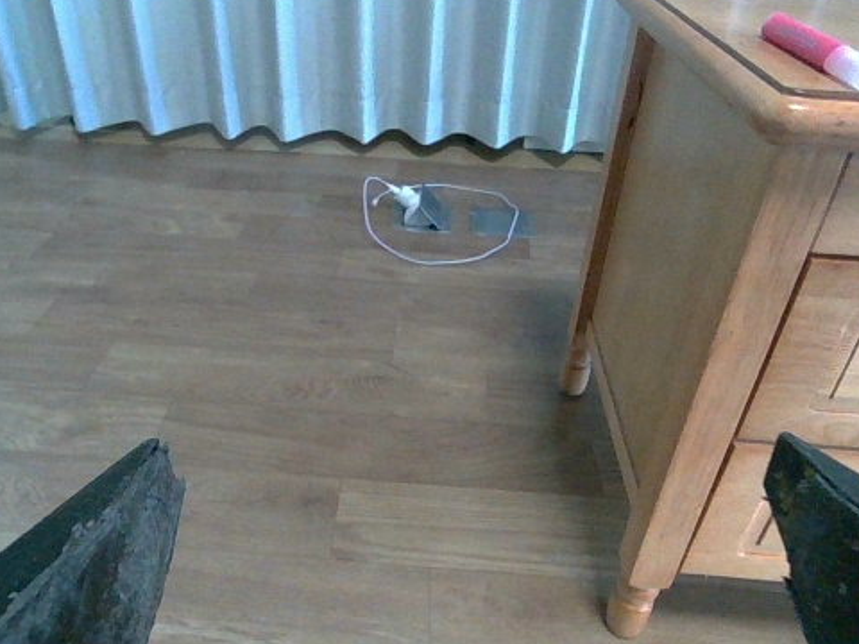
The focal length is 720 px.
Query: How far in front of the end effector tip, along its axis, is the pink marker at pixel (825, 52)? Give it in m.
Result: 0.342 m
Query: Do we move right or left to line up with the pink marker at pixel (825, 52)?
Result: right
